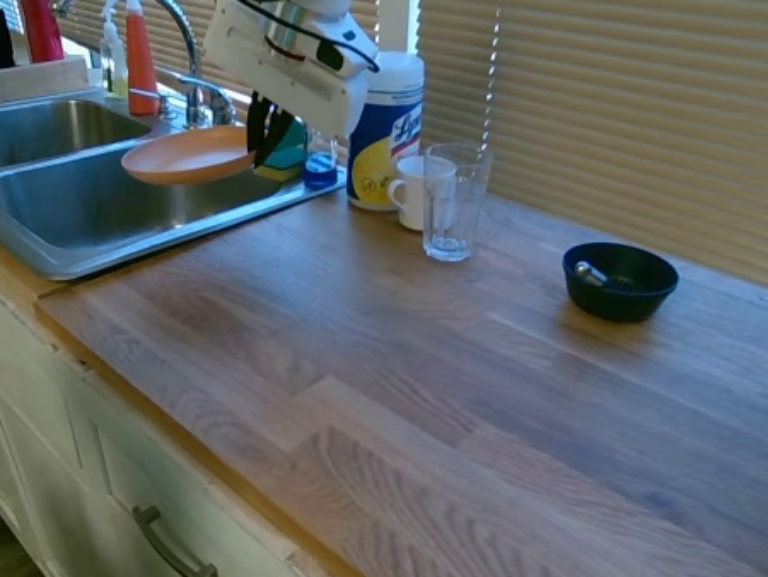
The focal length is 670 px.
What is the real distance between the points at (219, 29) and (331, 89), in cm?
14.9
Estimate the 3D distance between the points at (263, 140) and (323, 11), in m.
0.183
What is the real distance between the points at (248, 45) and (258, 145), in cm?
11.9
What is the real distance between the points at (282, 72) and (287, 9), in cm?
8.0
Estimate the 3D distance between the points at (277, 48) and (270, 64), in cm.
3.1
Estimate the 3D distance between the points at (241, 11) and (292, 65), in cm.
7.9
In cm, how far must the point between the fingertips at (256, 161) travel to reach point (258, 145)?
2.6
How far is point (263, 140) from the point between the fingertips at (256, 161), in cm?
4.0
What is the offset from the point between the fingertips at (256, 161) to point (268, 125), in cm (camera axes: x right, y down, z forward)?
2.0, -3.1, -4.9
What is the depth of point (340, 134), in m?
0.735
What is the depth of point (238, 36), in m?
0.741
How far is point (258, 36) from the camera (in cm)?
72.6
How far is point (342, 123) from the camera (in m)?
0.725
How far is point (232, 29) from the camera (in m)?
0.740
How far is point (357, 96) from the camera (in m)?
0.707
